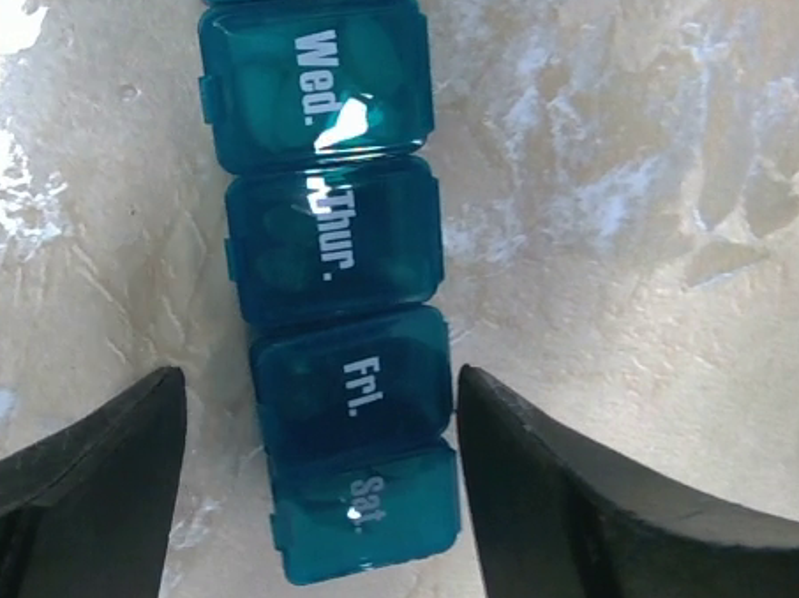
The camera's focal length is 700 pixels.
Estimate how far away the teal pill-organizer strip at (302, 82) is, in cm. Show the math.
Actual size ≈ 4.0 cm
Edges: (202, 93), (429, 70)
Size in pixels = sqrt((429 - 202)^2 + (93 - 70)^2) = 228 px
Distance from the camera = focal length * actual size / size in pixels = 700 * 4.0 / 228 = 12.3 cm
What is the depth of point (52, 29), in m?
0.131
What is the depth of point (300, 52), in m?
0.118
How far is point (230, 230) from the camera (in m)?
0.124
